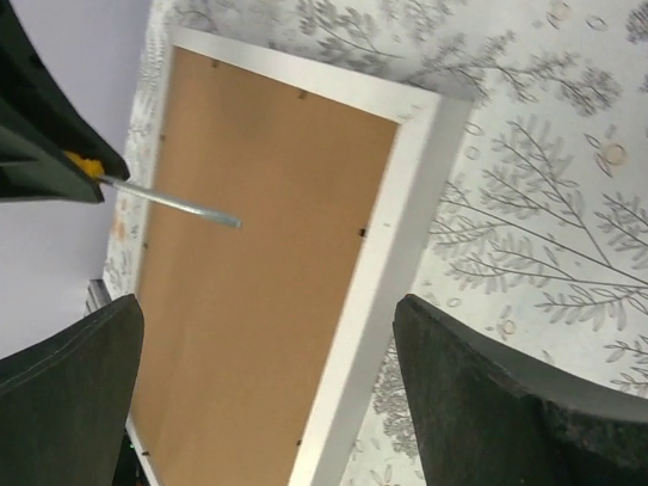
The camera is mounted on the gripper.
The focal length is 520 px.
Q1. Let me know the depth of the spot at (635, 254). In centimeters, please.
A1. 20.1 cm or so.

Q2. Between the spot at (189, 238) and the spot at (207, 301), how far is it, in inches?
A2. Straight line: 2.4 in.

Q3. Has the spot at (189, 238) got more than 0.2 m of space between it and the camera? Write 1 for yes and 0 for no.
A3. 1

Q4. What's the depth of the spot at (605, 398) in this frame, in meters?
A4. Its depth is about 0.080 m.

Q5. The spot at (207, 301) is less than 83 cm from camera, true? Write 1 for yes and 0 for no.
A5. 1

